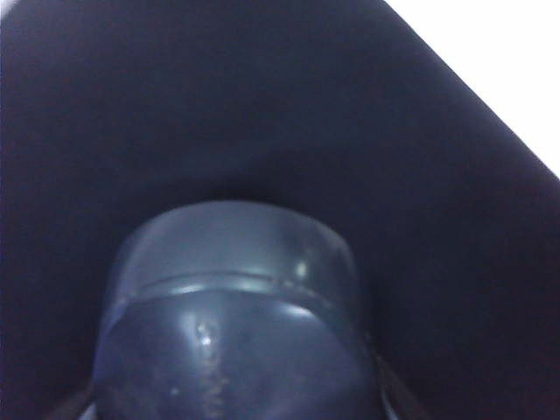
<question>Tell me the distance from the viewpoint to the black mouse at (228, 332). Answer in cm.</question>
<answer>approximately 7.5 cm</answer>
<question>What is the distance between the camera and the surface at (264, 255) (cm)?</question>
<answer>approximately 8.3 cm</answer>
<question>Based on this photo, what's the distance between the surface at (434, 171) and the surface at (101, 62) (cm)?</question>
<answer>approximately 9.8 cm</answer>
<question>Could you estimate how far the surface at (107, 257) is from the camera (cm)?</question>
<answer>approximately 11.2 cm</answer>
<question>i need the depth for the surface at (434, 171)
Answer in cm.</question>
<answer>approximately 11.5 cm</answer>
